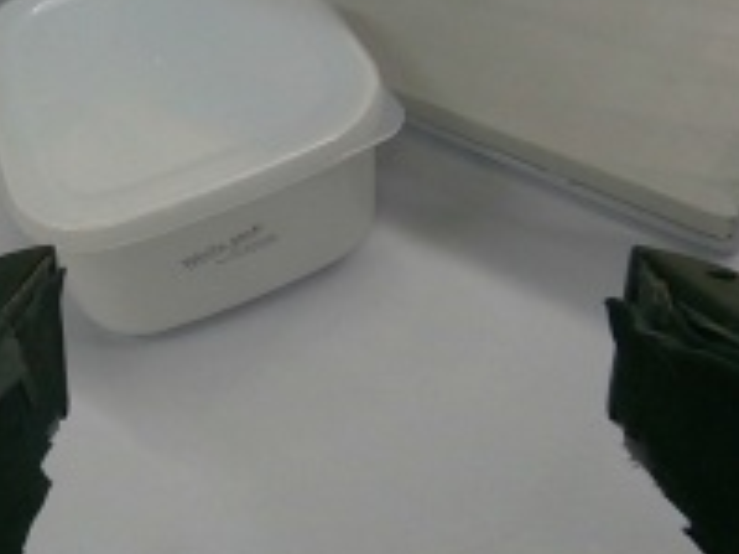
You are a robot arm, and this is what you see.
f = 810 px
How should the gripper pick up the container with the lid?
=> Grip it gently by the sides of its body rather than by the lid, which could come off.
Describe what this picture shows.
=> A white lidded plastic container and a pale flat slab-like object sit on a white surface, with two dark gripper fingers at the left and right edges.
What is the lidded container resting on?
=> a white surface
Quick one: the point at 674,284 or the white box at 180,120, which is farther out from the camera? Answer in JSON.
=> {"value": "white box at 180,120"}
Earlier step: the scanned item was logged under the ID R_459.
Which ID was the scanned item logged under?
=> The scanned item was logged under R_459.
